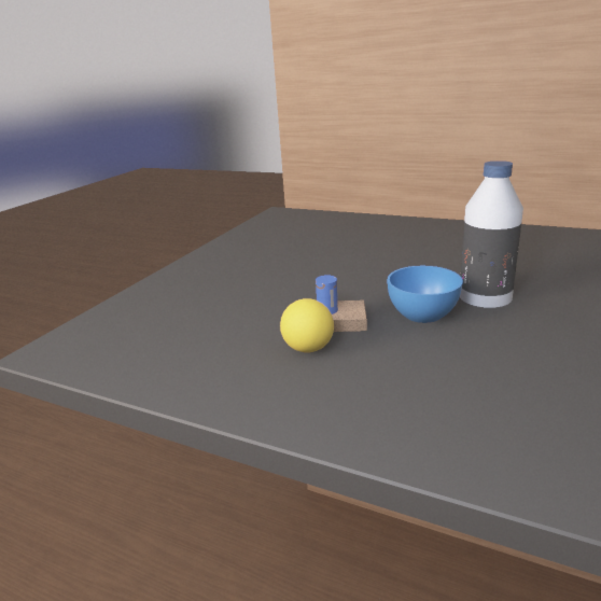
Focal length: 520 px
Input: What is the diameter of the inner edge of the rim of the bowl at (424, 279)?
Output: 79 millimeters
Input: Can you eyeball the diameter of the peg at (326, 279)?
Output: 24 millimeters
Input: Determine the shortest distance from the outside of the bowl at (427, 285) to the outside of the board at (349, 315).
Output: 31 millimeters
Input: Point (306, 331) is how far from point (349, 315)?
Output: 88 millimeters
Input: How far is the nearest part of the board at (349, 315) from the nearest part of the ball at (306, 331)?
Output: 10 millimeters
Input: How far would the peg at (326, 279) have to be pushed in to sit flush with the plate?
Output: 39 millimeters
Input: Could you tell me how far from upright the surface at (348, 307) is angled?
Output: 90°
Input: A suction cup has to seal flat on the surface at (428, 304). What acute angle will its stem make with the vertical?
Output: 81°
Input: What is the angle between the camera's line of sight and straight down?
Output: 64°
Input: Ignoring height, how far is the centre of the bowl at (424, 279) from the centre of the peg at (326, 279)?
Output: 113 millimeters
